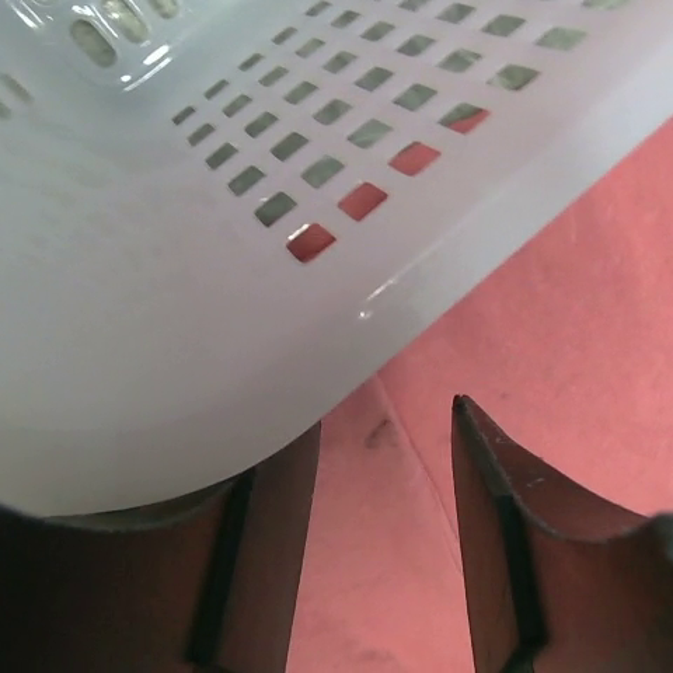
Q: what's the forward distance to the red cloth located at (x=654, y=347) from the fingertips along the gripper's axis
Report lengths in centimetres. Round it.
A: 9
Q: Lateral offset, tool tip to the red cloth? Report lengths in centimetres. Round it. Use signs: + is right.
A: 13
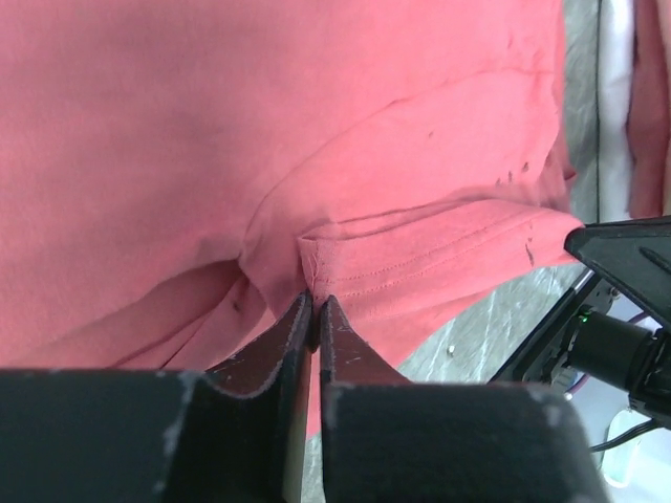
Q: what's the forward distance to the red cloth located at (x=211, y=157) from the fingertips along the gripper's axis
Report lengths in centimetres. Round it.
A: 3
Q: Lateral offset, tool tip to the red cloth located at (x=211, y=157)? Report lengths in centimetres. Round it. Use signs: + is right.
A: -4
